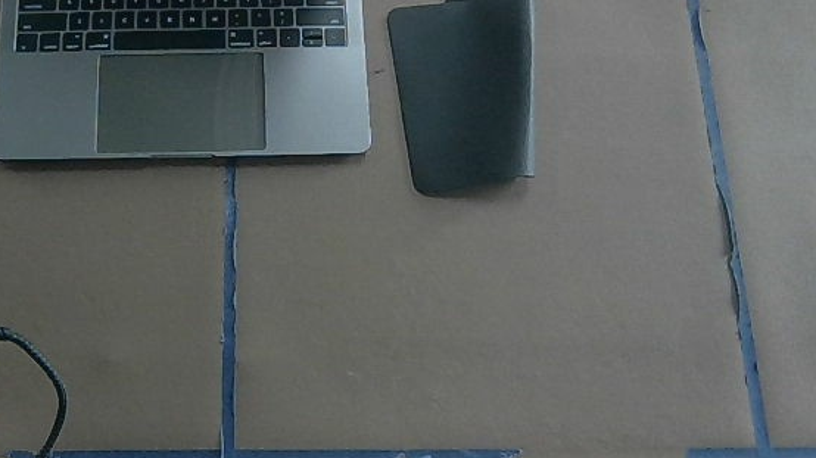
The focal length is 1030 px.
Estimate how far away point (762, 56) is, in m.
0.871
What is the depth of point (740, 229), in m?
0.820
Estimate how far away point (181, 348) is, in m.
0.788
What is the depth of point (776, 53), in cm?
87.1
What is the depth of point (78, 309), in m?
0.792
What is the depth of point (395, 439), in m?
0.762
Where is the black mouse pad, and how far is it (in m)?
(466, 59), 0.862 m
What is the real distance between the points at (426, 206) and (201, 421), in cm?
24.2
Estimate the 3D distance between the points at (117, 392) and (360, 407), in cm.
18.1
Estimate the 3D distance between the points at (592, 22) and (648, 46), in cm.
5.0
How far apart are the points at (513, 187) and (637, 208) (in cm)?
10.0
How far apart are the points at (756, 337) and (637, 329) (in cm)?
9.1
